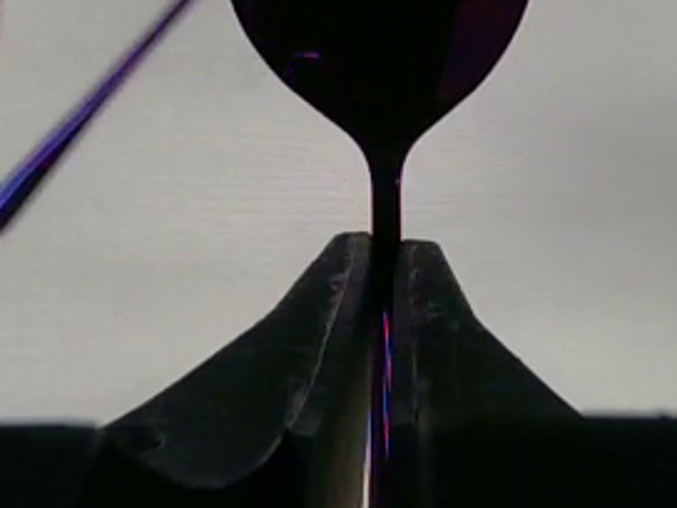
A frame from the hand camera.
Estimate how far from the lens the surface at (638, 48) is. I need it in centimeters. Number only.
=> 45.9
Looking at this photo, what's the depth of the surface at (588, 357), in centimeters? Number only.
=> 45.7
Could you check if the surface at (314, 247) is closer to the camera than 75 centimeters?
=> yes
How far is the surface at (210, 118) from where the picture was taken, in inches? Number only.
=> 15.1
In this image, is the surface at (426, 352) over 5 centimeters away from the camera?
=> yes
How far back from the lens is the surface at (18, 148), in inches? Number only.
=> 14.1
